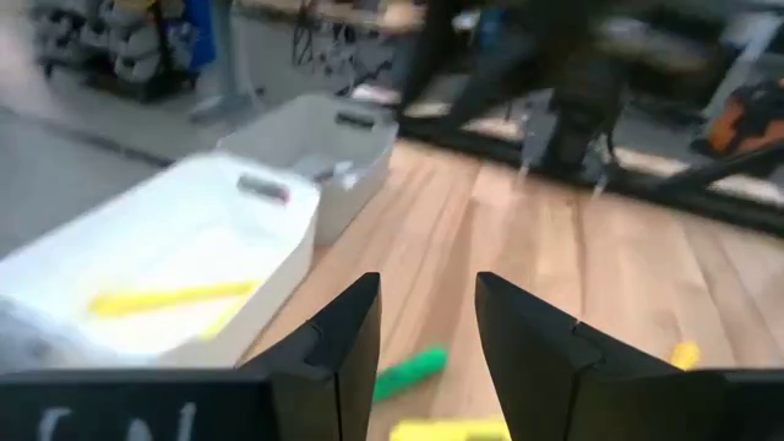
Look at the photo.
Input: how much distance between gripper fingers and the bin at x=161, y=262
[A] 0.15 meters
[B] 0.50 meters
[C] 0.22 meters
[D] 0.33 meters
Output: D
